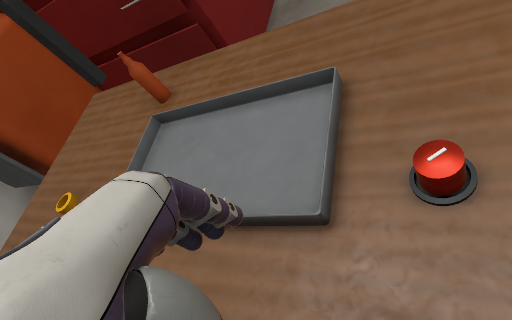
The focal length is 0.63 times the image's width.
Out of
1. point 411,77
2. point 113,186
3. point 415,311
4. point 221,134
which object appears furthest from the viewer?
point 221,134

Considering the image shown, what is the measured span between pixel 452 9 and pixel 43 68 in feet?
9.41

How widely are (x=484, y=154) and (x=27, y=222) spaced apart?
1377mm

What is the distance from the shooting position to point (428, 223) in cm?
50.6

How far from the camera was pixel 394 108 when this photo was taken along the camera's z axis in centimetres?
65.2

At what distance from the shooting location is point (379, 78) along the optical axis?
0.71m

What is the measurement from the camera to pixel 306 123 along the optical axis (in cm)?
74.3

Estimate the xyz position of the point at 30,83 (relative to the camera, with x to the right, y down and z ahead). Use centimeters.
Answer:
(-172.6, -58.5, 251.8)

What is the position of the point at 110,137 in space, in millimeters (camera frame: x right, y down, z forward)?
(-538, -83, 1218)

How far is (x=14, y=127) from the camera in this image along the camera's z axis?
2.40 m

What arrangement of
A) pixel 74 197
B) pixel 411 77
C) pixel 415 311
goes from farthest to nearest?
pixel 74 197 > pixel 411 77 > pixel 415 311

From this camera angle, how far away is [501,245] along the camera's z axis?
0.45m

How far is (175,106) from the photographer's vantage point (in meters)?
1.10

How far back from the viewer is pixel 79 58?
58.45 inches

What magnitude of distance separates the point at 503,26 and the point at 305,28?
485 millimetres

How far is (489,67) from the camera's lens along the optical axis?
596 millimetres

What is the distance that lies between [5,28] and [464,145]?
3.03 m

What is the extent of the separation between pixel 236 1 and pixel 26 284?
2760 mm

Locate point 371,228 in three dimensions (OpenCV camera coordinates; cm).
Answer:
(19.2, 11.4, 54.6)

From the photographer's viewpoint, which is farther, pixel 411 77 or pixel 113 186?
pixel 411 77

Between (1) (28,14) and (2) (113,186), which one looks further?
(1) (28,14)

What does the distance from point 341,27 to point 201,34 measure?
1608 mm

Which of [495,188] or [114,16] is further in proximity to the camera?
[114,16]
